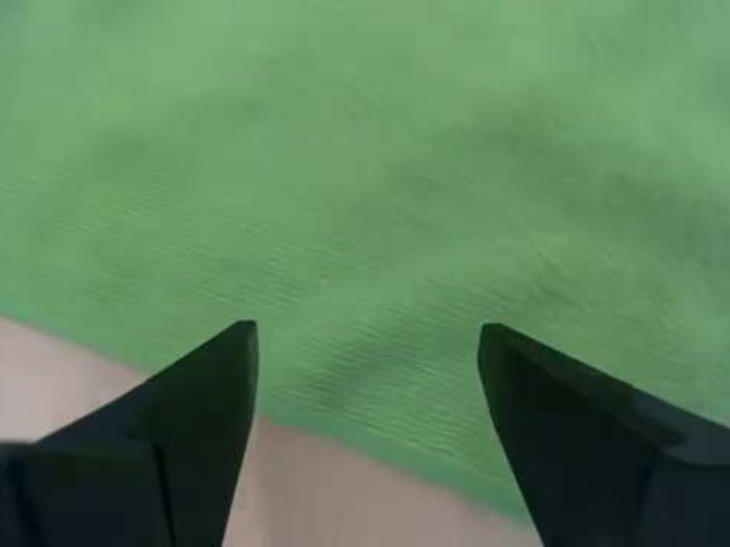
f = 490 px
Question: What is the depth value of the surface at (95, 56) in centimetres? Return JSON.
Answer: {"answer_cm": 15.5}

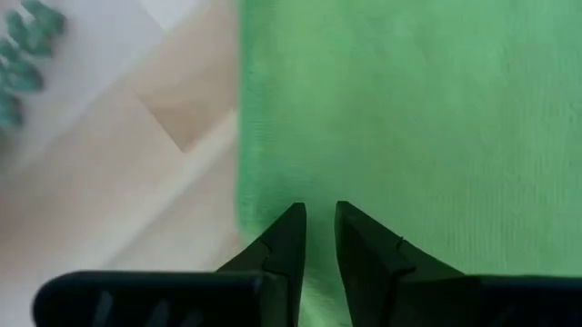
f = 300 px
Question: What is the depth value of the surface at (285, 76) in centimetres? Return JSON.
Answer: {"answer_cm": 12.7}

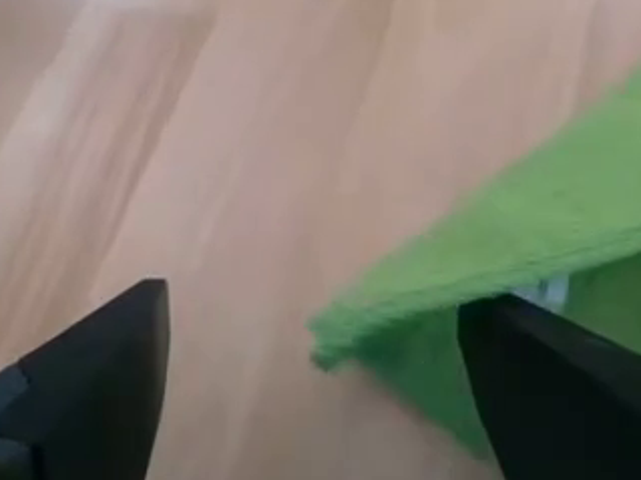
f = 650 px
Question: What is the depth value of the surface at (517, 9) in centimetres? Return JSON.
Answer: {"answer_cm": 16.5}

